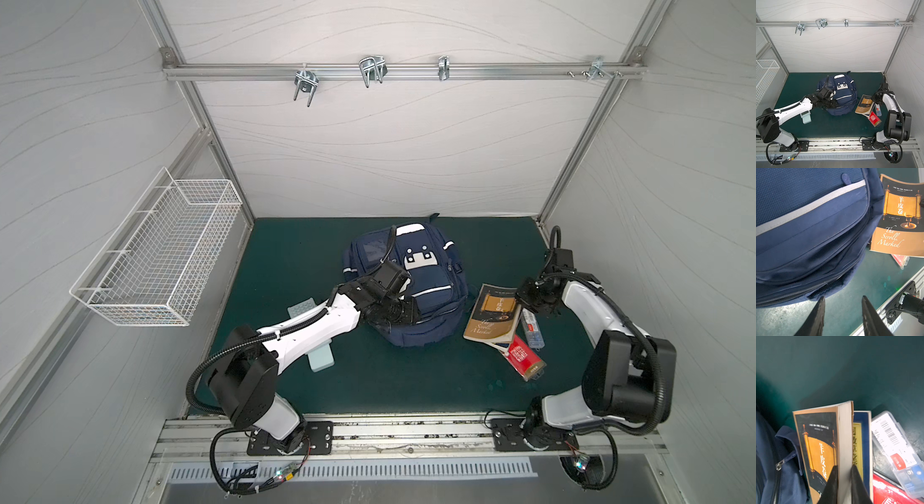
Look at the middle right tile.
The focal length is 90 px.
The scene depth at the zip located at (797,293) is 0.127 metres.
Compared with the fingertips, the zip located at (797,293) sits off to the side by 0.061 metres to the left.
